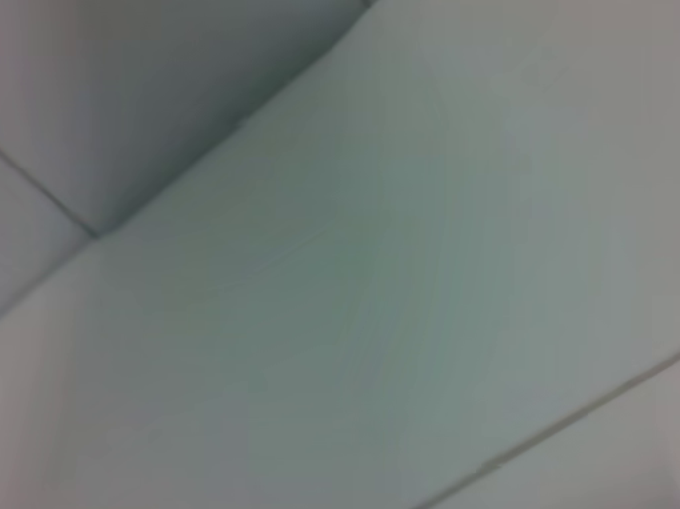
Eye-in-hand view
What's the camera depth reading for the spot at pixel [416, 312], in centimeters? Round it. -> Roughly 43 centimetres from the viewpoint.
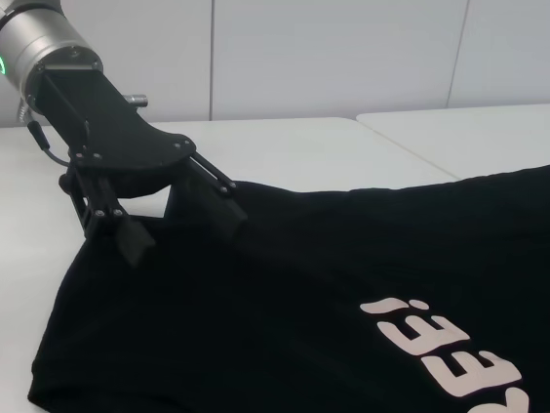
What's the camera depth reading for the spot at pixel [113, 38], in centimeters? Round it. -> Roughly 73 centimetres from the viewpoint.
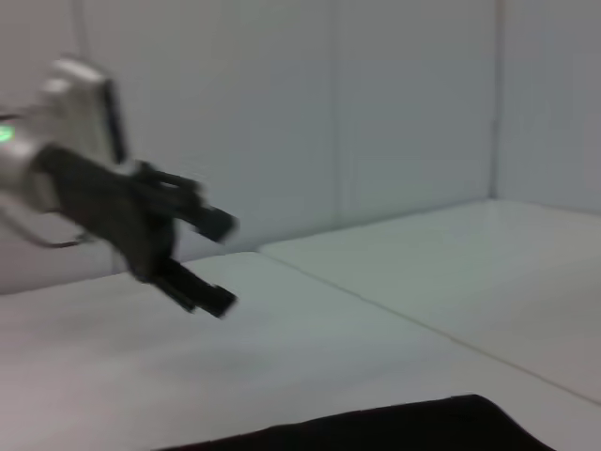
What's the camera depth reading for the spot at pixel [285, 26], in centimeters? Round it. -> Roughly 86 centimetres from the viewpoint.
